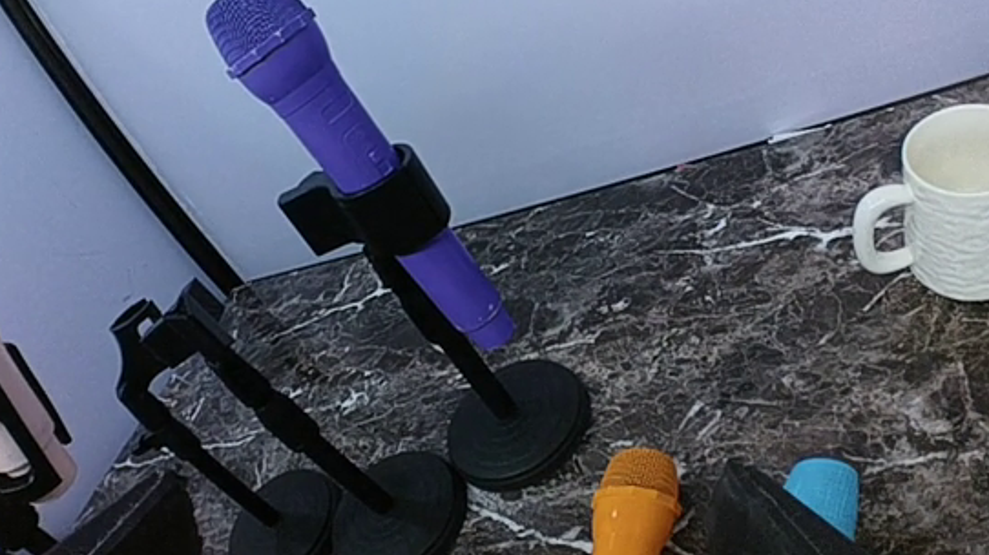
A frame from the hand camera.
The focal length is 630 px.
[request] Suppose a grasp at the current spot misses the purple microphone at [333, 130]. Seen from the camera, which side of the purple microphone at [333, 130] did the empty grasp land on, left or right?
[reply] right
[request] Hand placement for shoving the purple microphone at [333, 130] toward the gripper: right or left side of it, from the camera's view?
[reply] left
